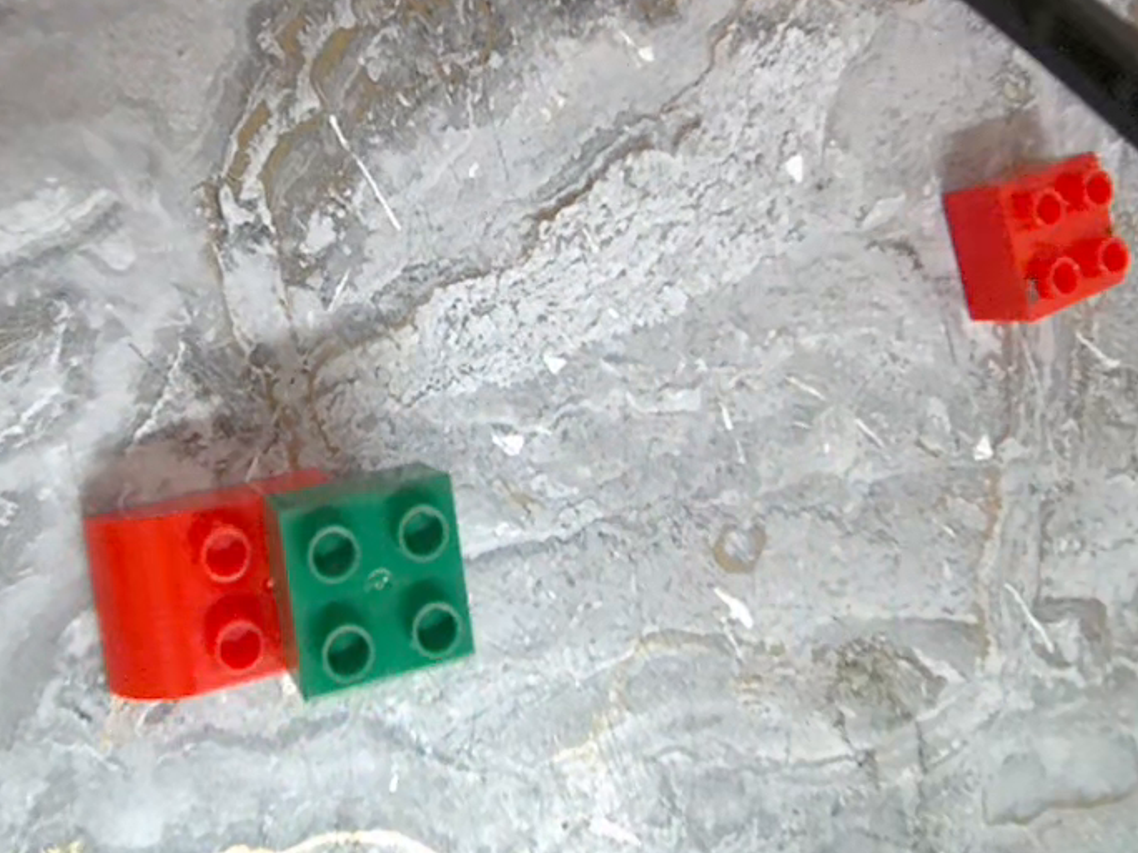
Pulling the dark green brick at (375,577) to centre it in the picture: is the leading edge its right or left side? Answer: Right
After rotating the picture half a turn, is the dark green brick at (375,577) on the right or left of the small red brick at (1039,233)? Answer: Right
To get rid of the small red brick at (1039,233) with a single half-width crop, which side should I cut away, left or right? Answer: Right
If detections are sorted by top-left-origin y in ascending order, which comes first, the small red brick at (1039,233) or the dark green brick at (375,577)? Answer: The small red brick
